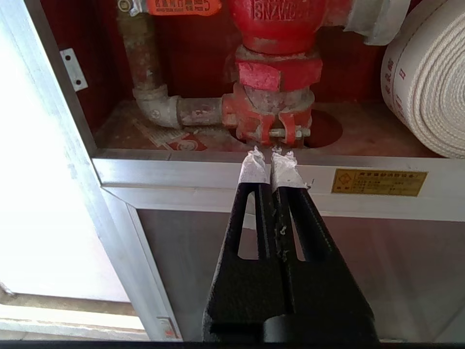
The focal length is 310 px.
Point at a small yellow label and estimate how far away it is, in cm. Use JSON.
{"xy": [368, 182], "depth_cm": 33.3}
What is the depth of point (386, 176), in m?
0.326
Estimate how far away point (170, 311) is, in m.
0.565
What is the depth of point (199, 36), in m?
0.411
